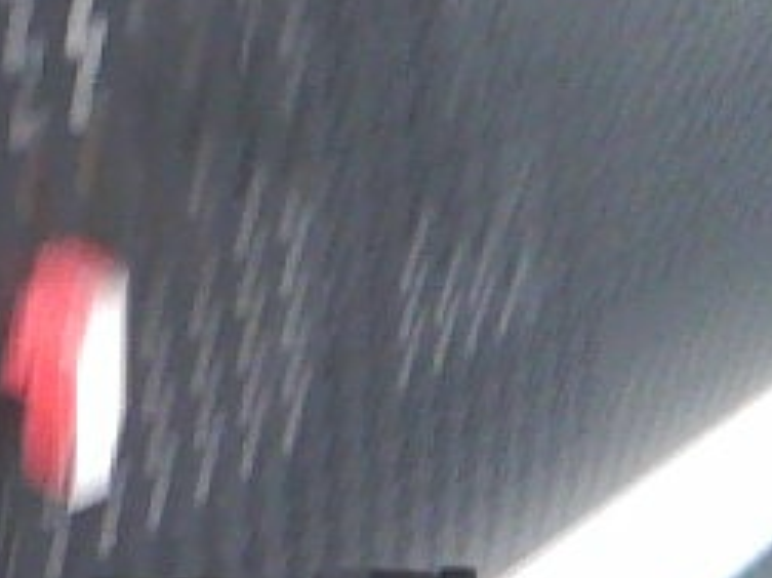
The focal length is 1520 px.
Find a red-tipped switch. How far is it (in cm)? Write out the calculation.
Pixel: (69, 370)
Opposite edges: (1, 370), (124, 375)
Span in the image = sqrt((124 - 1)^2 + (375 - 370)^2) = 123 px
Actual span: about 2.7 cm
Distance from the camera = focal length * actual span / span in the image = 1520 * 2.7 / 123 = 33.4 cm
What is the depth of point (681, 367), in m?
0.567
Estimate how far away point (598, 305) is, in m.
0.508
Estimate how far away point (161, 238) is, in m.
0.349
